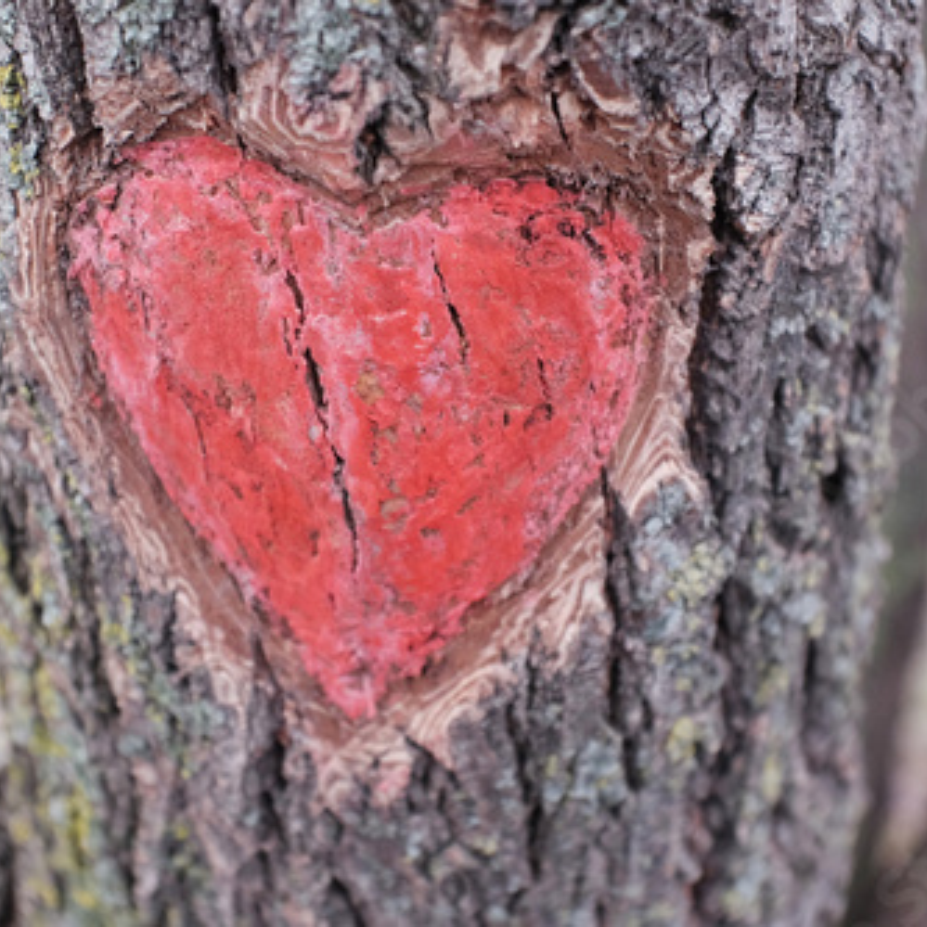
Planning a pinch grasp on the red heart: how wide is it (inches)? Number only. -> 5.4
